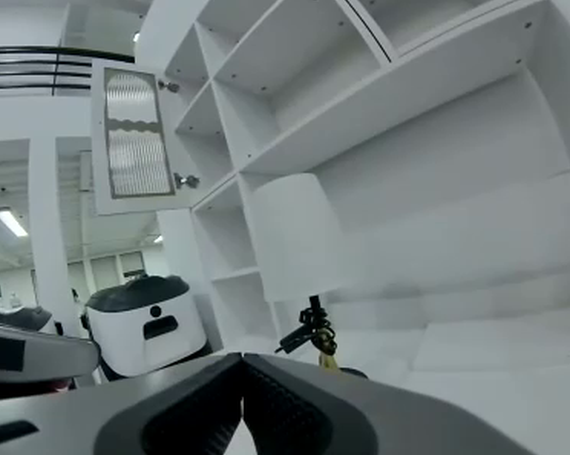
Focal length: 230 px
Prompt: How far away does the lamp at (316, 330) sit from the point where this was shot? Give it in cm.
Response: 35.4 cm

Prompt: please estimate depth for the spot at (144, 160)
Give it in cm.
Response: 65.1 cm

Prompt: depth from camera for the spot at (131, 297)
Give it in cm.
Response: 81.1 cm

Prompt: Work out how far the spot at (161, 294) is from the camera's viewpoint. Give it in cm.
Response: 90.2 cm

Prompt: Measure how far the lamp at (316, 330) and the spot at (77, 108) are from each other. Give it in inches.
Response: 92.6 in

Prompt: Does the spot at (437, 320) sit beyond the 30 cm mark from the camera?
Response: yep

